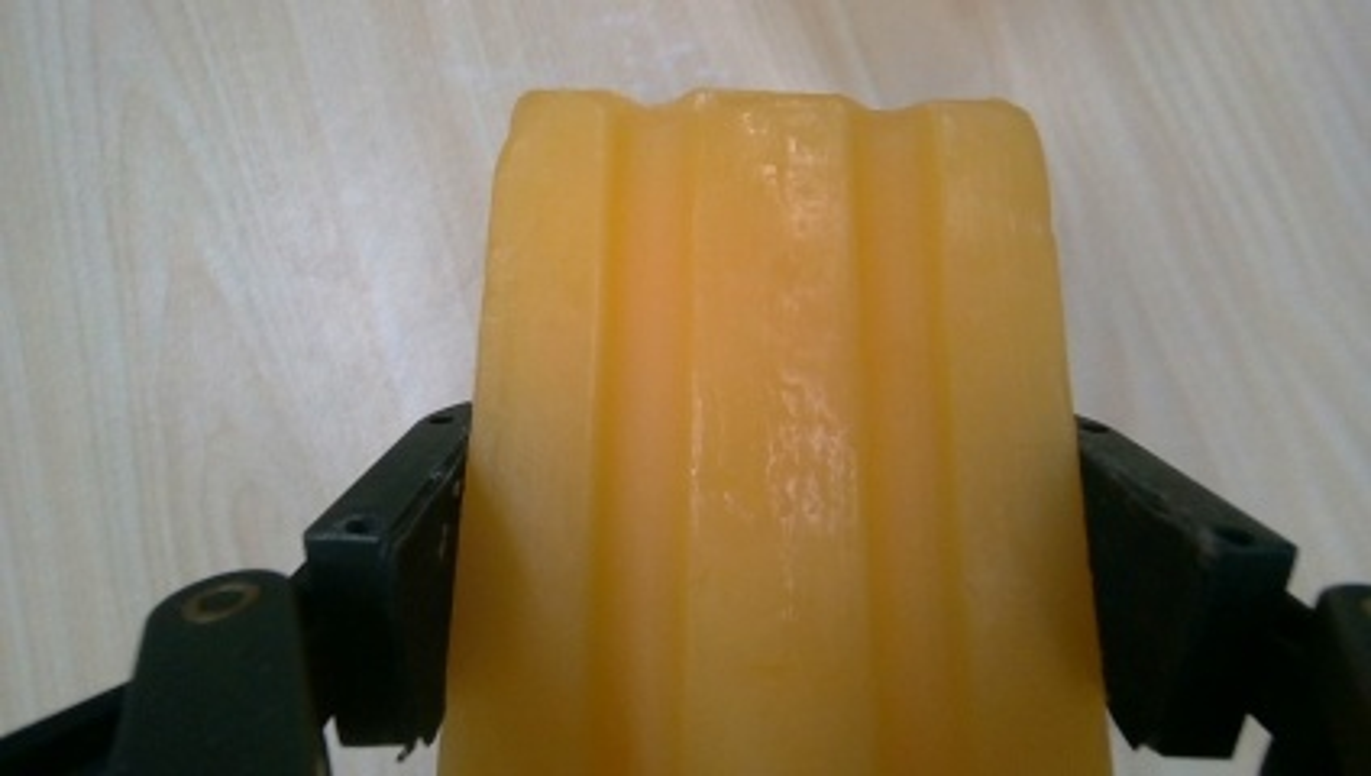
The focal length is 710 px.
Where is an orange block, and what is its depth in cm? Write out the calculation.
Position in the image: (777, 470)
Edges: (473, 433), (1075, 433)
Span in the image = 1075 - 473 = 602 px
Actual span ~ 6.7 cm
Depth = focal length * actual span / span in the image = 710 * 6.7 / 602 = 7.9 cm
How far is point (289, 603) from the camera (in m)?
0.06
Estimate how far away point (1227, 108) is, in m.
0.16
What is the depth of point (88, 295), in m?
0.15
